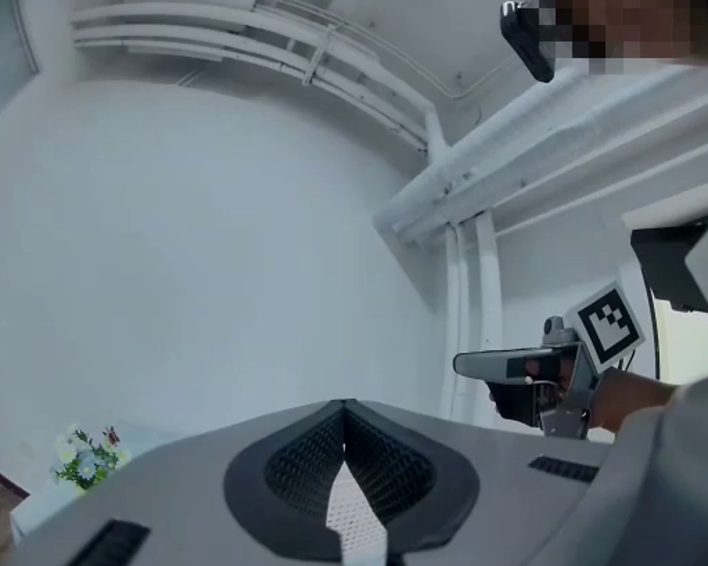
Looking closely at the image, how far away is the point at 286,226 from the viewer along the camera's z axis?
0.992 metres

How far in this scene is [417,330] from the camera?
1.266 metres

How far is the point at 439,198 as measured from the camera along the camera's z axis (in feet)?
3.578

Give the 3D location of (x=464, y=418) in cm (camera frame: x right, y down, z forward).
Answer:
(49.1, 58.3, 75.3)

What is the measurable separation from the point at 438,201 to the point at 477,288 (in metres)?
0.517

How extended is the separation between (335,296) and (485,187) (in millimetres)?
888

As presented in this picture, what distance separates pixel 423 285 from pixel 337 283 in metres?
0.639

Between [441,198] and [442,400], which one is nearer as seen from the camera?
[442,400]

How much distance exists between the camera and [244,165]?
3.126 ft

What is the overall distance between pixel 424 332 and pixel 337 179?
1.114 m

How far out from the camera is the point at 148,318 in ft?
1.975

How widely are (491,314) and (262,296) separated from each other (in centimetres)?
99.2

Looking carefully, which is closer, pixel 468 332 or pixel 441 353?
pixel 468 332

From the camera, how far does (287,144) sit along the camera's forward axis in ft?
3.674

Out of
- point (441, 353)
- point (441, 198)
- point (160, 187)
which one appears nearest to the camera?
point (160, 187)

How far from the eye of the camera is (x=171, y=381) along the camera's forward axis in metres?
0.590

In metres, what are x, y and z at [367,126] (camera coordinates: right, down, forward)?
(0.128, -1.328, 1.568)

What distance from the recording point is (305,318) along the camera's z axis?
932mm

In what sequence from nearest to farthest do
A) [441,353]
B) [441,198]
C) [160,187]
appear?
[160,187]
[441,198]
[441,353]

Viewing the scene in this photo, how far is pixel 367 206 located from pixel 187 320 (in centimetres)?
115.3

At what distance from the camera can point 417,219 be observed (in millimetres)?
1226

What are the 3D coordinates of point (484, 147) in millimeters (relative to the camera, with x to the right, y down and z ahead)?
(511, -537, 683)
